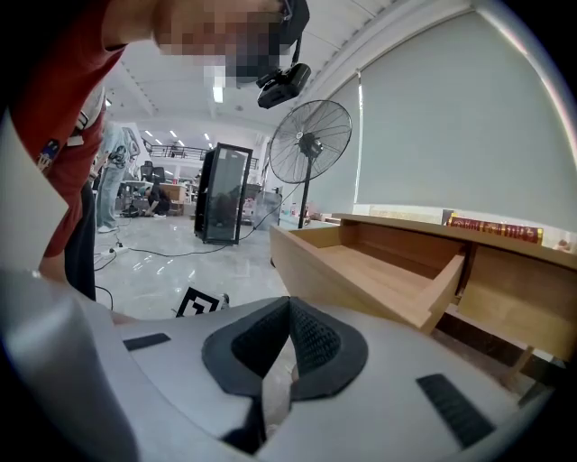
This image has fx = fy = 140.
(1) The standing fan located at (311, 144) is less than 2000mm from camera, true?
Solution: yes
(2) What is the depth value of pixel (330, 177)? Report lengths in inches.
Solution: 65.7in
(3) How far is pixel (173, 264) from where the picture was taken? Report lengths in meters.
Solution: 0.727m
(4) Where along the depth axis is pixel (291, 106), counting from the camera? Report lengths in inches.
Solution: 98.1in
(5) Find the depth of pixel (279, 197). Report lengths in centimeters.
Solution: 275.2cm
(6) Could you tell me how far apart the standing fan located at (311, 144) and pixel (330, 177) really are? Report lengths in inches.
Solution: 30.4in
